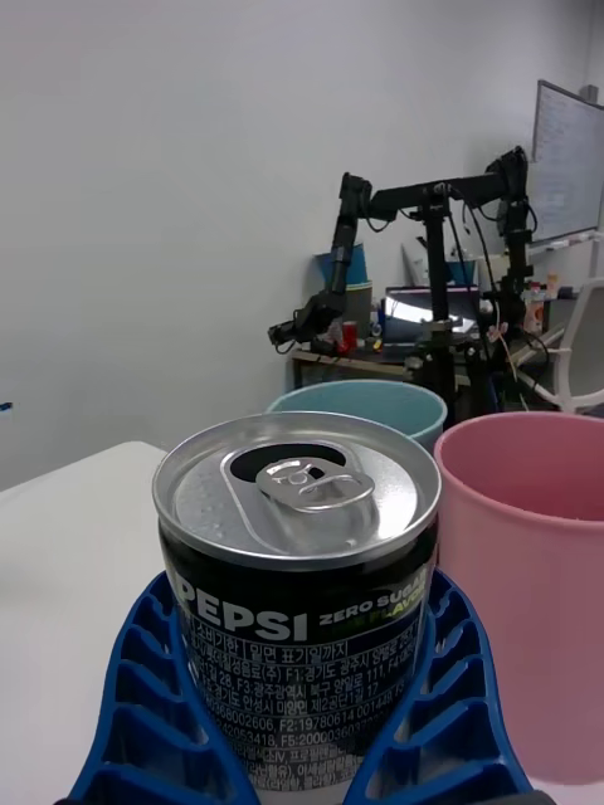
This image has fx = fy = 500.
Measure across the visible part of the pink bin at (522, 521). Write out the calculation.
True size ≈ 25.1 cm
Opposite edges: (519, 414), (519, 756)
Apparent size = 756 − 414 = 342 px
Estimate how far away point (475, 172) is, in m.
2.990
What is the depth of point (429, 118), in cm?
253.3
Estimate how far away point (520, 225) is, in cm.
90.2
